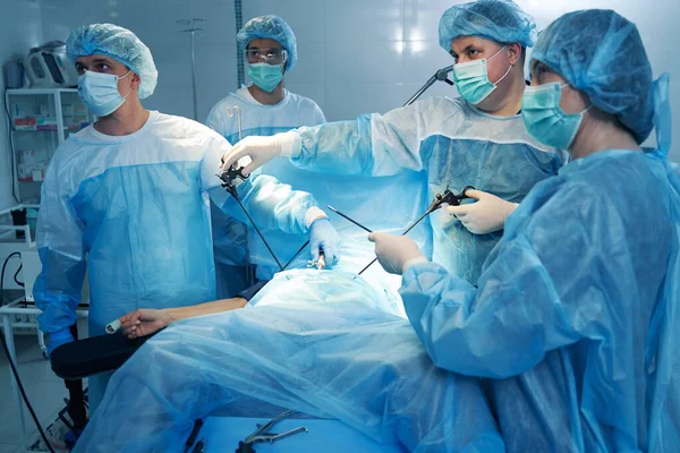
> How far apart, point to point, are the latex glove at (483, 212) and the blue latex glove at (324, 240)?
0.45 m
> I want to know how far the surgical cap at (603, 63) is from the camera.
1.54 m
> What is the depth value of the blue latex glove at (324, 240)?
2.20 m
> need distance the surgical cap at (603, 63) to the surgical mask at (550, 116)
0.13 m
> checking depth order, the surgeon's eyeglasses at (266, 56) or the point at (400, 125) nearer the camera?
the point at (400, 125)
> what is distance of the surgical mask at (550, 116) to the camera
1.60 m
